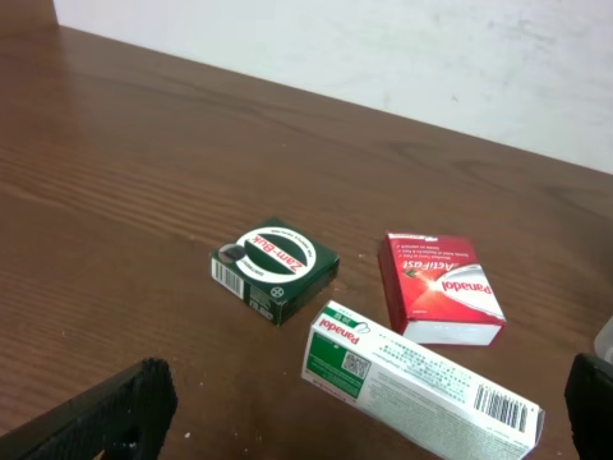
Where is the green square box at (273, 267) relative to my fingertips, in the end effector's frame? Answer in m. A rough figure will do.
0.06 m to the left; 0.07 m down; 0.17 m forward
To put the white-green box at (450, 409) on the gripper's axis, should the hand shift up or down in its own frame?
Down
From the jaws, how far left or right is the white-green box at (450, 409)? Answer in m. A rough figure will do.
0.04 m to the right
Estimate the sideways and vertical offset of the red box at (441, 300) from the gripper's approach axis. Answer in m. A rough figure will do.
0.05 m to the right; 0.09 m down
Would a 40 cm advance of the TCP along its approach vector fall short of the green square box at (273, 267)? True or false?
False
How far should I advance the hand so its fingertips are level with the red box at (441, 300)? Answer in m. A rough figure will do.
0.16 m
